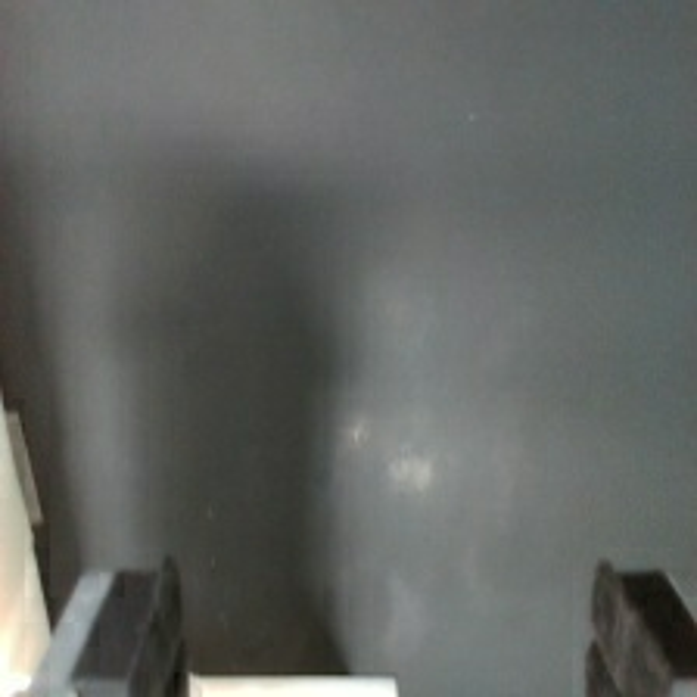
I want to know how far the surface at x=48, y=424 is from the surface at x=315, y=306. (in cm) Roughly 8.8cm.
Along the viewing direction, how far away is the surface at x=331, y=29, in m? Roughly 0.135m.
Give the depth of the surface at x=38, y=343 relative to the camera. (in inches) Roughly 5.9in.
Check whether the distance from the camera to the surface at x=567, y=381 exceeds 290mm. No.
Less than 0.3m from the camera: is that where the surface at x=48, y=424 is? Yes.
